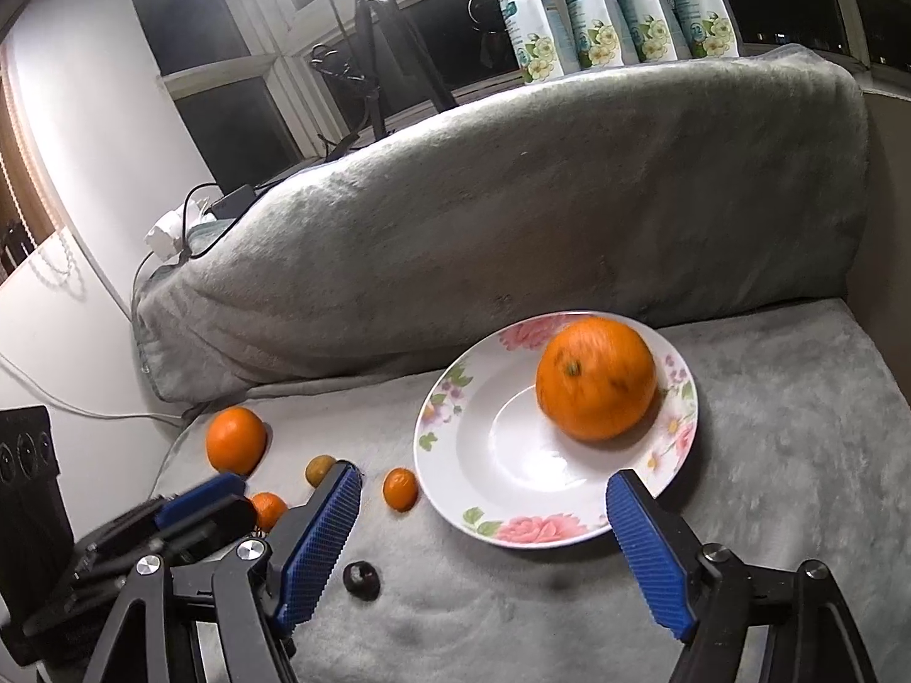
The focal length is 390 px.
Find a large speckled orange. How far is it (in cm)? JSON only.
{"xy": [597, 380], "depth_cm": 20.1}
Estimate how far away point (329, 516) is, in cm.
9.0
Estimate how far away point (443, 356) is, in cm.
34.1
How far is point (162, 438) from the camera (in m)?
0.447
